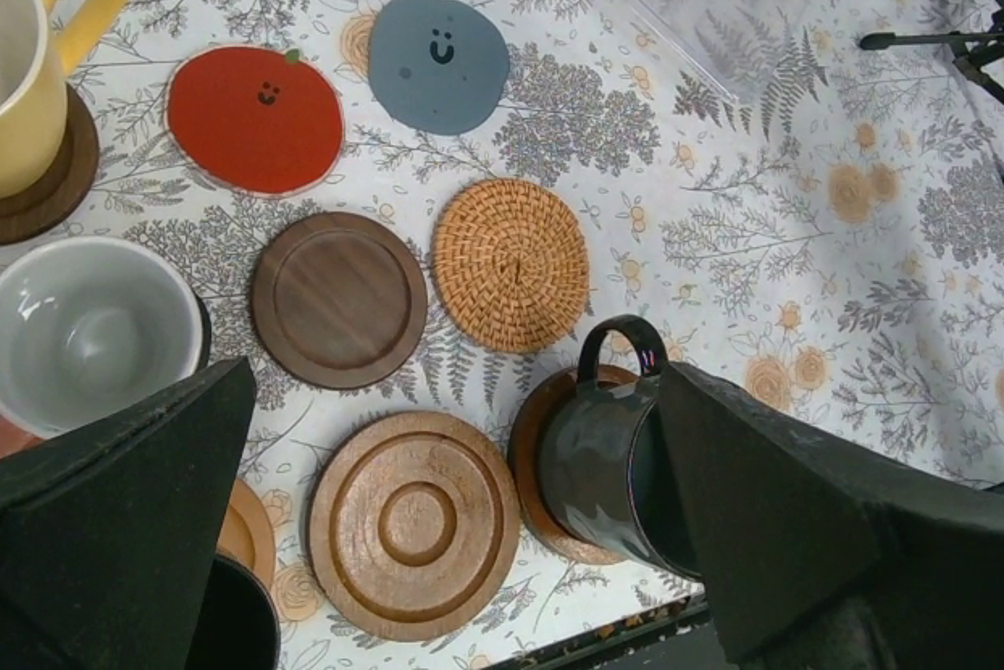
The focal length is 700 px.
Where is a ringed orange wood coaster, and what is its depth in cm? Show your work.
Position in the image: (415, 512)
Edge pixels: (309, 526), (517, 526)
Span in the image = 517 - 309 = 208 px
True span ~ 10.7 cm
Distance = focal length * true span / span in the image = 700 * 10.7 / 208 = 36.0 cm
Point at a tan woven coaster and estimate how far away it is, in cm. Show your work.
Position in the image: (509, 257)
Edge pixels: (510, 180), (510, 351)
Span in the image = 351 - 180 = 171 px
True span ~ 9.7 cm
Distance = focal length * true span / span in the image = 700 * 9.7 / 171 = 39.7 cm
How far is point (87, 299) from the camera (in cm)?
28.3
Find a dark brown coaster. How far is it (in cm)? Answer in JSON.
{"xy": [0, 221], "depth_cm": 29.5}
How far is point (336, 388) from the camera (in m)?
0.341
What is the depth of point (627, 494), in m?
0.295
